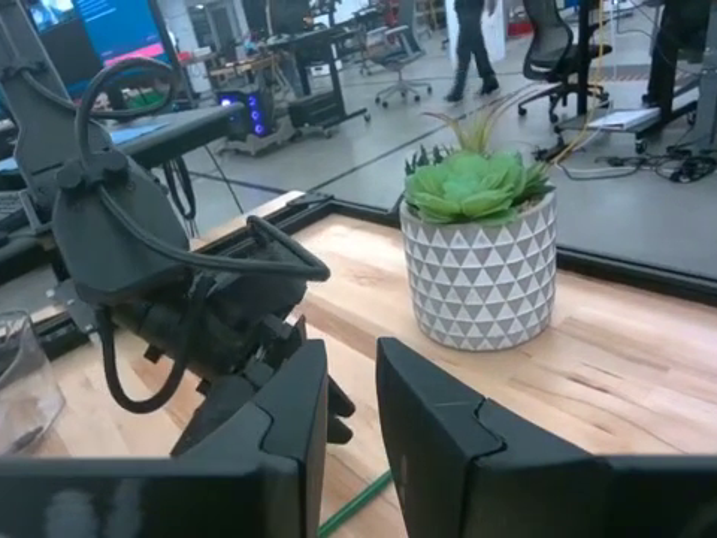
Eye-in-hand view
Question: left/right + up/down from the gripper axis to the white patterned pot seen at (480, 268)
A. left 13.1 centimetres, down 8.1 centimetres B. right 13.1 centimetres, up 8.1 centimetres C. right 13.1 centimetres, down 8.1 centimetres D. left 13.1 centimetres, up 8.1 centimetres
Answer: C. right 13.1 centimetres, down 8.1 centimetres

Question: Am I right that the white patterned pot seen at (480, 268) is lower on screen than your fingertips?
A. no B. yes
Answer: A. no

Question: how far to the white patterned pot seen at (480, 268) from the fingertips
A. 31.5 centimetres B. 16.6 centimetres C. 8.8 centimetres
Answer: A. 31.5 centimetres

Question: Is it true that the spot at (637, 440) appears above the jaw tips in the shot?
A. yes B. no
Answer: B. no

